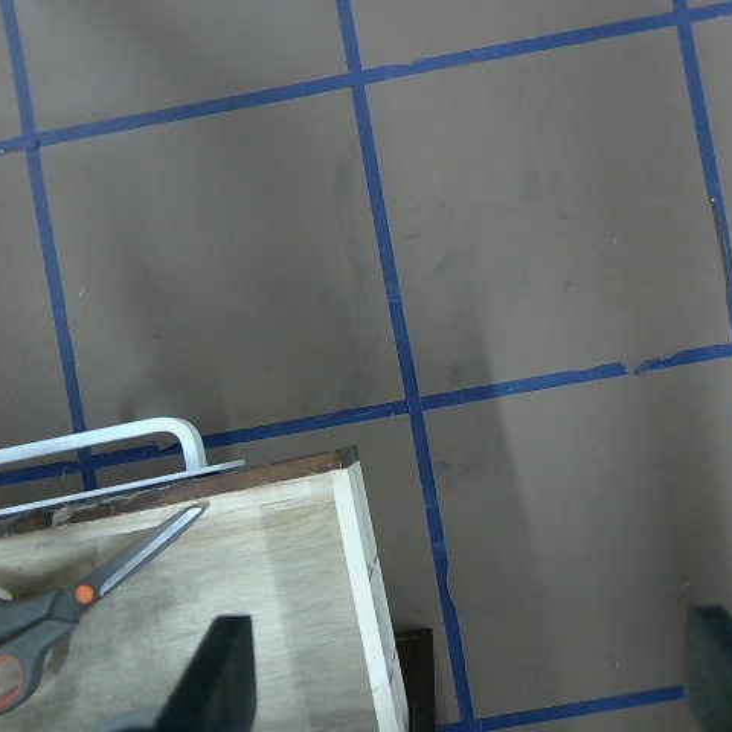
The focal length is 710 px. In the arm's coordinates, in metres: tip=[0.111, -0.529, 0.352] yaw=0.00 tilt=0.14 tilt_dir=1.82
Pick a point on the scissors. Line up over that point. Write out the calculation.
Scissors: at (0, 639)
Going straight down, the gripper lands at: (448, 465)
Error right in the image ≈ -0.231 m
Error up in the image ≈ -0.070 m
Image right, in the arm's axes = (cos(yaw), sin(yaw)) = (cos(0.00), sin(0.00)) = (1.000, 0.000)
Image up, in the arm's axes = (-sin(yaw), cos(yaw)) = (0.000, 1.000)
Move = error right * image right + error up * image up = -0.231 * (1.000, 0.000) + (-0.070) * (0.000, 1.000) = (-0.231, -0.070) m
New position = tip + move = (0.111, -0.529) + (-0.231, -0.070) = (-0.120, -0.599) m
Length of the move = sqrt((-0.231)^2 + (-0.070)^2) = 0.241 m
Already lined up (within 0.02 m)? 0.241 >= 0.02, so no
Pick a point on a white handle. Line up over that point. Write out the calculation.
White handle: at (192, 450)
Going straight down, the gripper lands at: (448, 465)
Error right in the image ≈ -0.134 m
Error up in the image ≈ 0.025 m
Image right, in the arm's axes = (cos(yaw), sin(yaw)) = (cos(0.00), sin(0.00)) = (1.000, 0.000)
Image up, in the arm's axes = (-sin(yaw), cos(yaw)) = (0.000, 1.000)
Move = error right * image right + error up * image up = -0.134 * (1.000, 0.000) + 0.025 * (0.000, 1.000) = (-0.134, 0.025) m
New position = tip + move = (0.111, -0.529) + (-0.134, 0.025) = (-0.023, -0.504) m
Length of the move = sqrt((-0.134)^2 + 0.025^2) = 0.136 m
Already lined up (within 0.02 m)? 0.136 >= 0.02, so no
